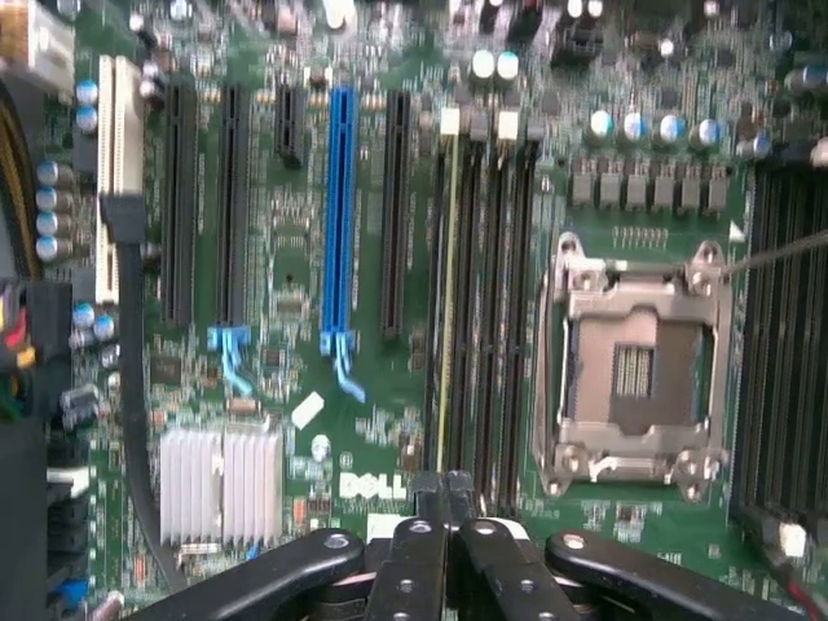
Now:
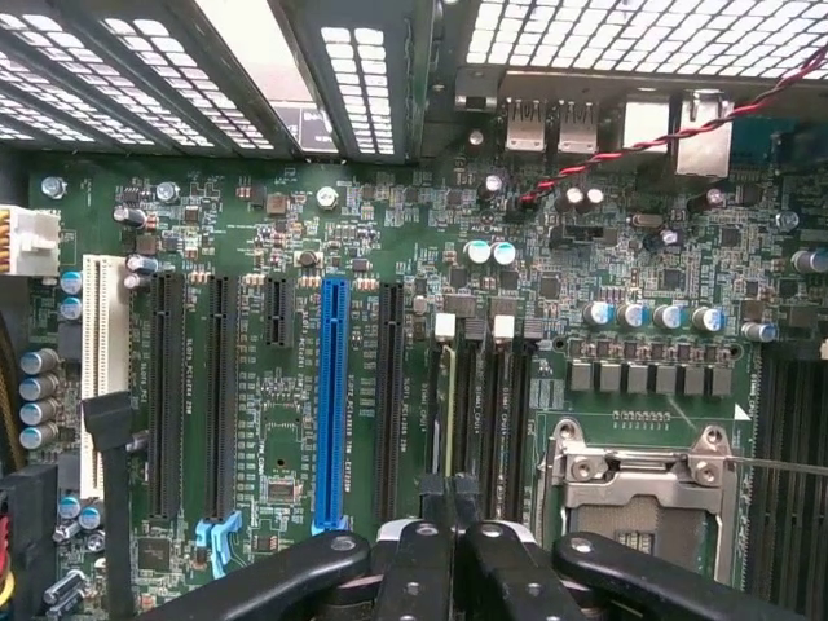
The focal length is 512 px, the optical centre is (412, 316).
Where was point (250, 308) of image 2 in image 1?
[261, 125]
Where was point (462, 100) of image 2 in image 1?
out of view
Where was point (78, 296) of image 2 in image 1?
[94, 106]
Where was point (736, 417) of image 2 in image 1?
[732, 235]
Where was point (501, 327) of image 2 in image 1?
[505, 126]
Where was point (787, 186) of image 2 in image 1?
[781, 8]
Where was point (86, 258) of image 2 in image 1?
[102, 61]
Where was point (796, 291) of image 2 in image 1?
[789, 111]
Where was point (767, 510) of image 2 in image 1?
[762, 325]
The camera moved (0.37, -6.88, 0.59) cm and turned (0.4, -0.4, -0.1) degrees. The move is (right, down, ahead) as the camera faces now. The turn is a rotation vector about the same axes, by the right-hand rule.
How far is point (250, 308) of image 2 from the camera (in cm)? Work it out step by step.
Same point in image 1: (261, 125)
Lens distortion: small
Corrected for the turn = (261, 125) rotated by (-0.4, 0.4, 0.1) degrees = (266, 129)
Parallax in y = 129 - 308 = -179 px
Pixels from centre = 129 - 316 = -187 px
Depth = (focal length × move down - pixels from centre × move ahead) / parallax = (512 × (-6.88) - (-187) × 0.59) / (-179) = (-3522.56 - (-110.33)) / (-179) = -3412.23 / (-179) = 19.1 cm
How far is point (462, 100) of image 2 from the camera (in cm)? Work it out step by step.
Same point in image 1: out of view, so can't triangulate
Depth by eye ≈ 16.0 cm
